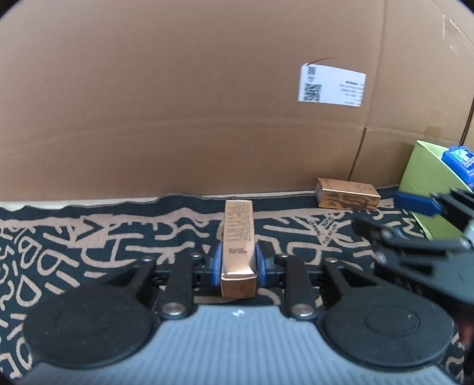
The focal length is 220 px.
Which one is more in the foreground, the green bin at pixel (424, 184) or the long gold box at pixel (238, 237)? The long gold box is closest.
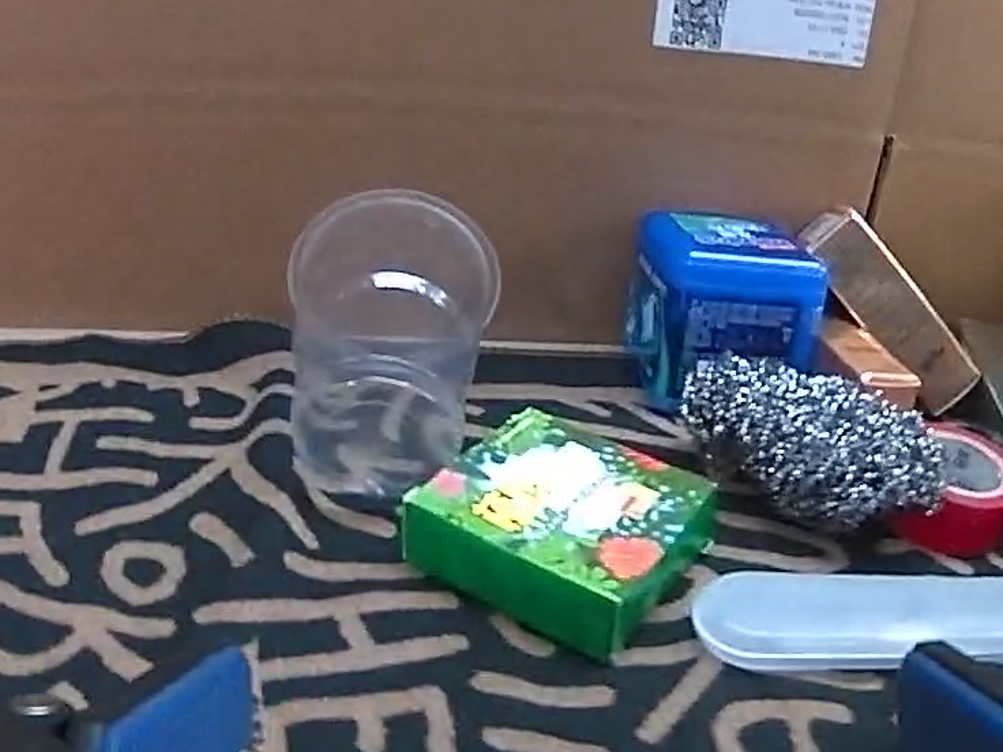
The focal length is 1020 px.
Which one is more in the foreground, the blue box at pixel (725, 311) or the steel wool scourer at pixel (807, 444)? The steel wool scourer is closest.
